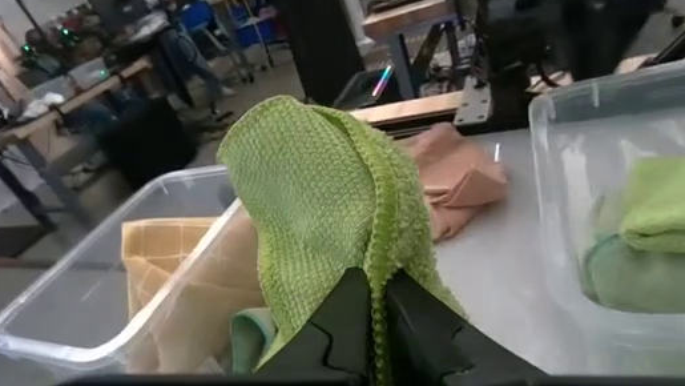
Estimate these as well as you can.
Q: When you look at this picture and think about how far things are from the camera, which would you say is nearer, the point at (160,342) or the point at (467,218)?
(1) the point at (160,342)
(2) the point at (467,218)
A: 1
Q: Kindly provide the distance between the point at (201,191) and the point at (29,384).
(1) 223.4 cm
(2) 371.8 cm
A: 1
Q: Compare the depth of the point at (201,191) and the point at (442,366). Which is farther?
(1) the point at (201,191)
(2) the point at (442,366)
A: 1
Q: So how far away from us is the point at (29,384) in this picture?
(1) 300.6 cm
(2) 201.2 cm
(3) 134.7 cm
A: 2
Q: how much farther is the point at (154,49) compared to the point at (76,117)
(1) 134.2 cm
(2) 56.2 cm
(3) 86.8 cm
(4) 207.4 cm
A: 3
